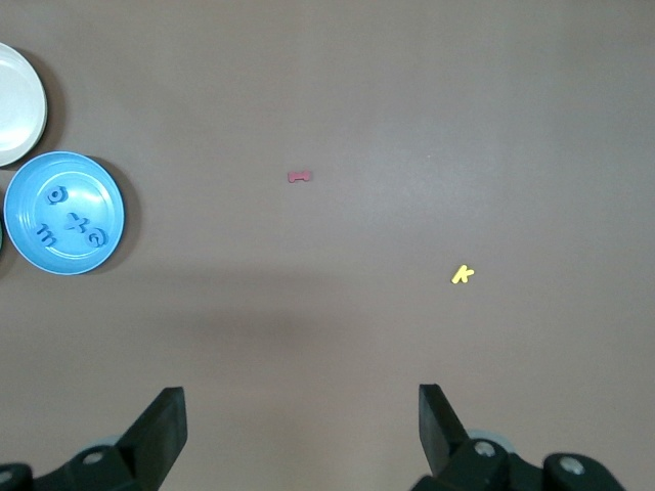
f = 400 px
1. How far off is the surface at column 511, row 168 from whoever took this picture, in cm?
That's 62.2 cm.
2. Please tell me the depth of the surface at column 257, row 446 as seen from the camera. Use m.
Estimated at 0.676 m.
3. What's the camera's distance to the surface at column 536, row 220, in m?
Maybe 0.626 m.
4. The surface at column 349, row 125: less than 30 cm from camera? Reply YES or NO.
NO
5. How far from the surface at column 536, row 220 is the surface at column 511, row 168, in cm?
Somewhere around 9.3 cm.
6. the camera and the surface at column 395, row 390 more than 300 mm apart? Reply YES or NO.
YES
